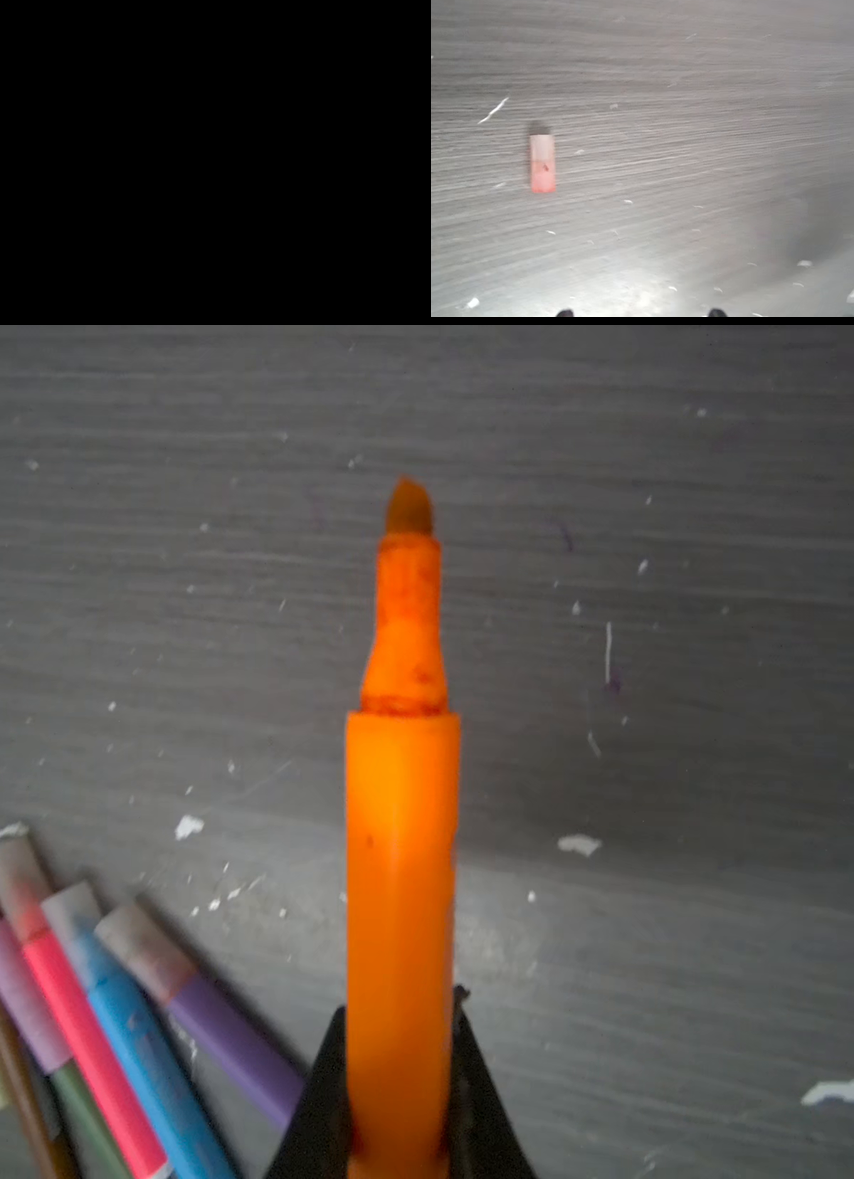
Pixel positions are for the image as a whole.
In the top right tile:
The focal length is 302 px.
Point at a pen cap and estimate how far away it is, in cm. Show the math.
Pixel: (542, 163)
Opposite edges: (541, 135), (543, 192)
Size in the image = √((543 - 541)² + (192 - 135)²) = 57 px
True size ≈ 3.6 cm
Depth = focal length · true size / size in the image = 302 · 3.6 / 57 = 19.1 cm
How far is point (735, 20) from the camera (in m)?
0.29
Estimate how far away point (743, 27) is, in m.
0.29
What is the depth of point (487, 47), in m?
0.20
